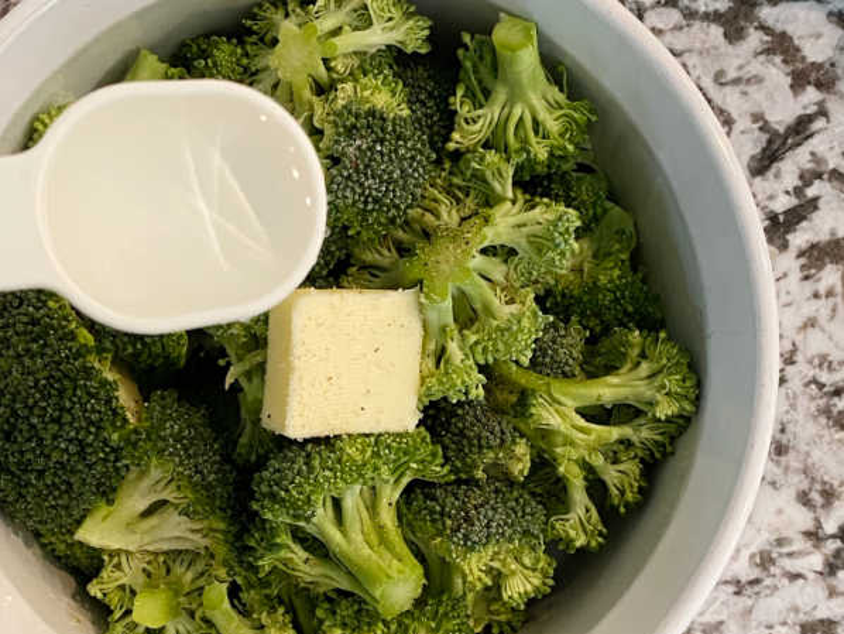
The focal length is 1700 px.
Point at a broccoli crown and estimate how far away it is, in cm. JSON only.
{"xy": [44, 418], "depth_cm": 36.7}
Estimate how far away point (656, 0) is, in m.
0.41
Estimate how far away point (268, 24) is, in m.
0.38
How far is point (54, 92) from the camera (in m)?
0.37
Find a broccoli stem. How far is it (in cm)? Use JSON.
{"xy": [370, 551], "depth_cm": 37.0}
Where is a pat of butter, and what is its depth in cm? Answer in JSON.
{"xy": [343, 363], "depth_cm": 36.1}
